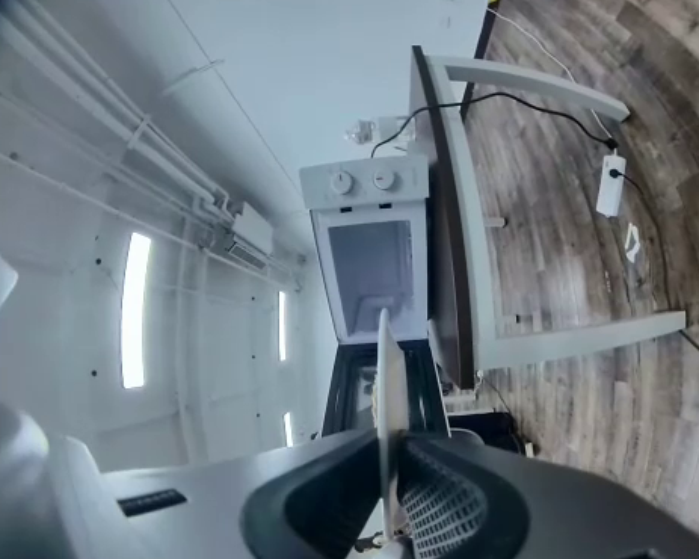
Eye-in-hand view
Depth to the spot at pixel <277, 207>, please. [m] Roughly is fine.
3.6 meters

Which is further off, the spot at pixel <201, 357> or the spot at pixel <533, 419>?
The spot at pixel <201, 357>

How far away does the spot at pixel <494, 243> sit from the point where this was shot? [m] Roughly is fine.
1.6 meters

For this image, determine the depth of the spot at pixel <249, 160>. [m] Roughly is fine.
2.6 meters

